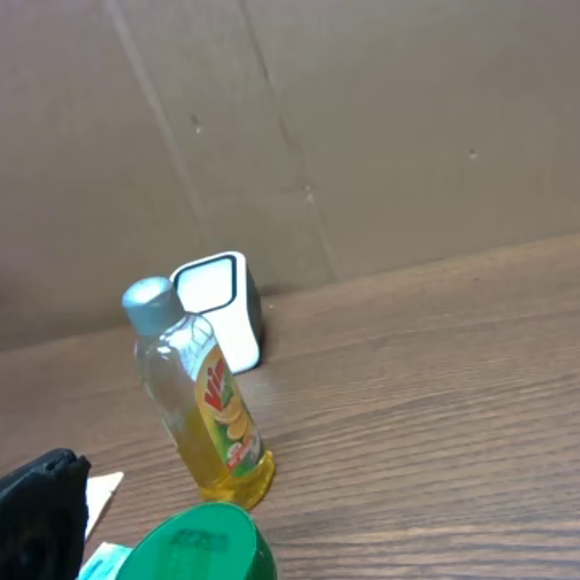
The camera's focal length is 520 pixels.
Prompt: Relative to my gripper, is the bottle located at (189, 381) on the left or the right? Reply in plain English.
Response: To bring the tool in line with the bottle located at (189, 381), nudge it left.

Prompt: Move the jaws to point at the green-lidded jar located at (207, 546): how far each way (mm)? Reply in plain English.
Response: Lining the jaws up with the green-lidded jar located at (207, 546) requires a translation of 68 mm left and 126 mm down.

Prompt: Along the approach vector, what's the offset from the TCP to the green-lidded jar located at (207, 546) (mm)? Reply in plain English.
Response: Along the gripper's pointing direction, the green-lidded jar located at (207, 546) lies ahead of the fingertips by 87 mm.

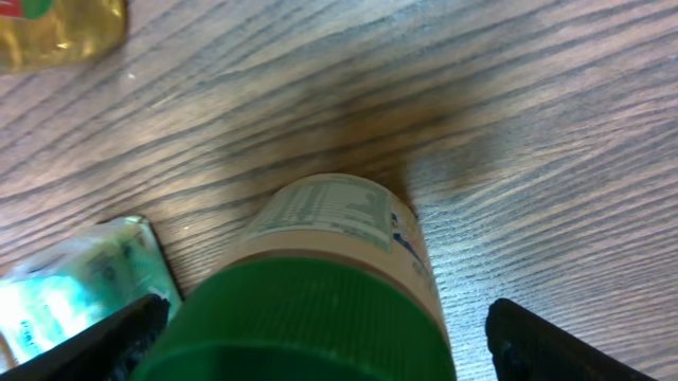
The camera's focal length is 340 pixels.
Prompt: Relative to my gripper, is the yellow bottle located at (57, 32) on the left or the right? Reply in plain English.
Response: To bring the tool in line with the yellow bottle located at (57, 32), nudge it left.

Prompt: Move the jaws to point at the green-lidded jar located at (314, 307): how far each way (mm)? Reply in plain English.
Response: Lining the jaws up with the green-lidded jar located at (314, 307) requires a translation of 3 mm left and 32 mm up.

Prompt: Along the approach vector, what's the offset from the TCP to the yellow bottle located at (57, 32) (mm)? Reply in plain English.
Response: Along the gripper's pointing direction, the yellow bottle located at (57, 32) lies ahead of the fingertips by 35 mm.

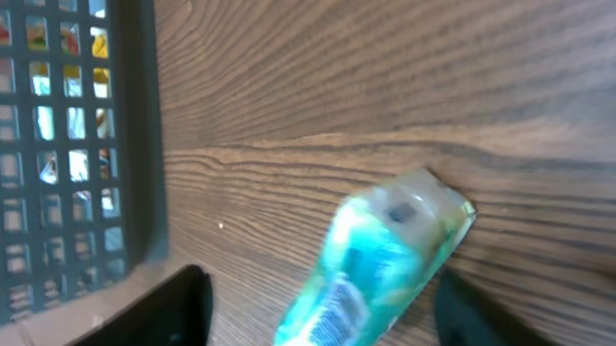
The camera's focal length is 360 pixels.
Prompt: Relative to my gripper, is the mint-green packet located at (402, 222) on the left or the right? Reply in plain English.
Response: To bring the tool in line with the mint-green packet located at (402, 222), nudge it right.

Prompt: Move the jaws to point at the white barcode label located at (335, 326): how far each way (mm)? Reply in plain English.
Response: Lining the jaws up with the white barcode label located at (335, 326) requires a translation of 6 mm right and 22 mm down.

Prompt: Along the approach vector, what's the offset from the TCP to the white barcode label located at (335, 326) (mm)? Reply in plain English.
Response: Along the gripper's pointing direction, the white barcode label located at (335, 326) lies ahead of the fingertips by 5 mm.

